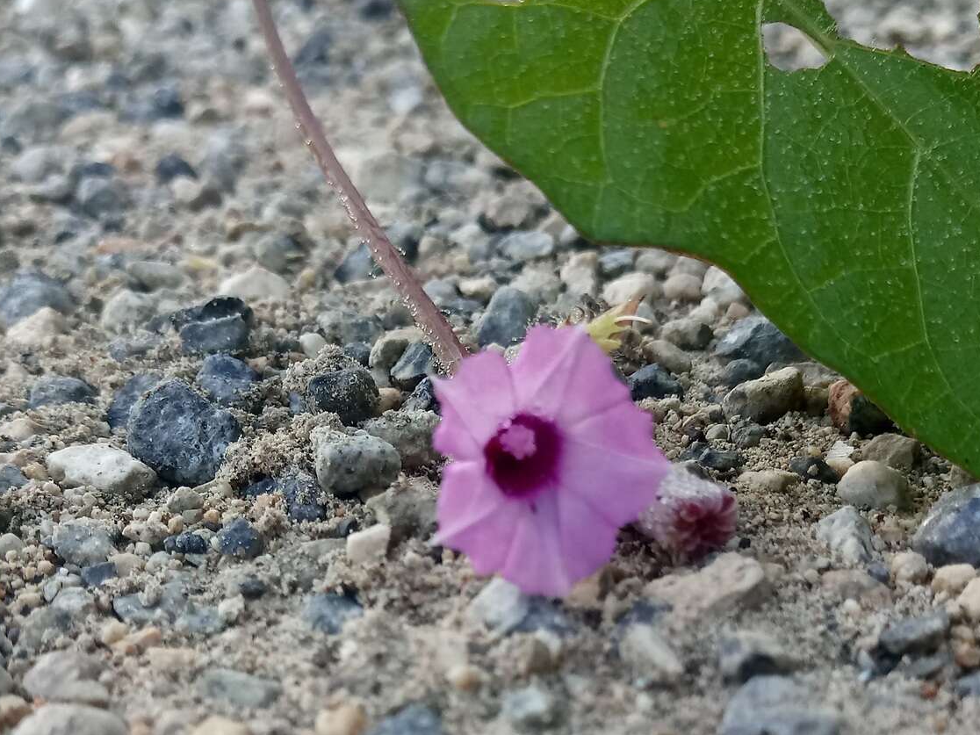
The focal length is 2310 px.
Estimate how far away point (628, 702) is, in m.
0.170
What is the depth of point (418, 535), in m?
0.191
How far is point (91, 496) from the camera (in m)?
0.202
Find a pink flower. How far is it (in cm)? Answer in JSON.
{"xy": [543, 460], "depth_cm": 17.8}
